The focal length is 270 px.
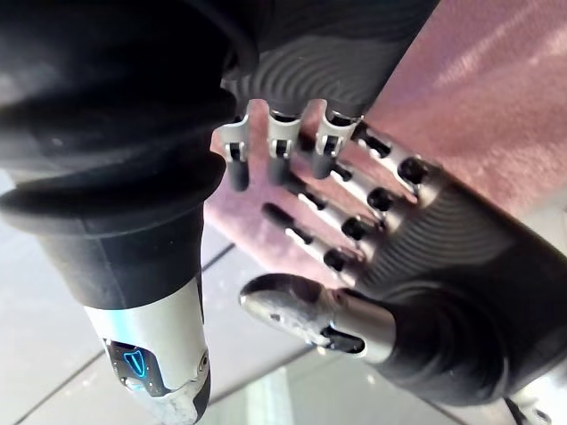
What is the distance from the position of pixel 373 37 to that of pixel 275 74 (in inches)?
1.09

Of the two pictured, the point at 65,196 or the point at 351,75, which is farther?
the point at 351,75

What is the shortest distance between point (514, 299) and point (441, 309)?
0.104ft

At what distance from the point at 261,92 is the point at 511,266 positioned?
13.5cm

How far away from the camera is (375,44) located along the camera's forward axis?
7.5 cm

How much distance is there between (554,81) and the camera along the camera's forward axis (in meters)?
0.205

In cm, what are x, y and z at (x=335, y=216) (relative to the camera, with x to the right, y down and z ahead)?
(3.6, 0.3, 18.9)

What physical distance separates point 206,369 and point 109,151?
0.083m

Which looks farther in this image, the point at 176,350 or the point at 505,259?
the point at 505,259

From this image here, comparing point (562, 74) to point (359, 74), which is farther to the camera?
point (562, 74)

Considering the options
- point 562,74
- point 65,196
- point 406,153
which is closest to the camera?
point 65,196

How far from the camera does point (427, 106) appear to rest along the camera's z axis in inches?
8.54

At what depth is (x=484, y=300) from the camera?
12.8cm

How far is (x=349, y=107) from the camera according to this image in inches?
4.12

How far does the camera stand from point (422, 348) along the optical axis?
125 mm

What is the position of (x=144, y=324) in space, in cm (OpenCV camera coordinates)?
(-3.7, 3.0, 7.1)

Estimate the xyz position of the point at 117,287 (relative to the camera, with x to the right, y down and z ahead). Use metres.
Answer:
(-0.040, 0.018, 0.063)

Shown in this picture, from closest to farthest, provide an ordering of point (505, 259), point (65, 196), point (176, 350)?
point (65, 196) < point (176, 350) < point (505, 259)

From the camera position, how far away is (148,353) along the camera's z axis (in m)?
0.075

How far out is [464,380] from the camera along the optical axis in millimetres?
131

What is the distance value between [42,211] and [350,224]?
0.528 feet

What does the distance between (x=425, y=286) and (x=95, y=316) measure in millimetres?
146

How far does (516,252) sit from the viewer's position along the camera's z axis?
0.128 meters
